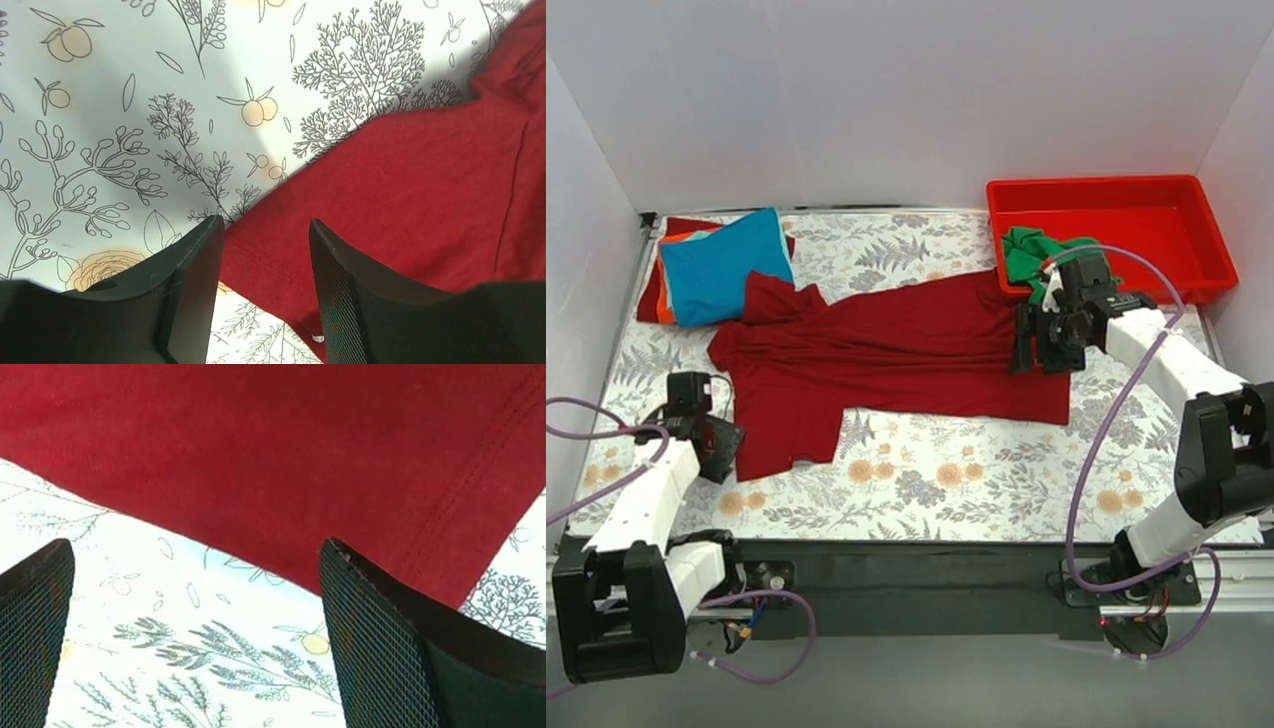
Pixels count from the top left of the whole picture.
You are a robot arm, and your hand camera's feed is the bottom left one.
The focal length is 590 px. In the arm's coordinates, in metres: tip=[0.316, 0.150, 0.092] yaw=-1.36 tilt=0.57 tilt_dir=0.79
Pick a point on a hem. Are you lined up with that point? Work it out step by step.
Hem: pixel (504, 456)
Where the gripper would land: (267, 448)
Offset right in the picture ≈ 0.077 m
Offset up in the picture ≈ 0.007 m
Picture right, in the arm's axes = (cos(yaw), sin(yaw)) = (cos(-1.36), sin(-1.36)) = (0.209, -0.978)
Picture up, in the arm's axes = (-sin(yaw), cos(yaw)) = (0.978, 0.209)
Move = offset right × picture right + offset up × picture up = 0.077 × (0.209, -0.978) + 0.007 × (0.978, 0.209) = (0.023, -0.074) m
Target = tip + move = (0.316, 0.150) + (0.023, -0.074) = (0.339, 0.076) m
Length of the move = √(0.023² + (-0.074)²) = 0.077 m
Lined up (within 0.02 m)? 0.077 ≥ 0.02, so no
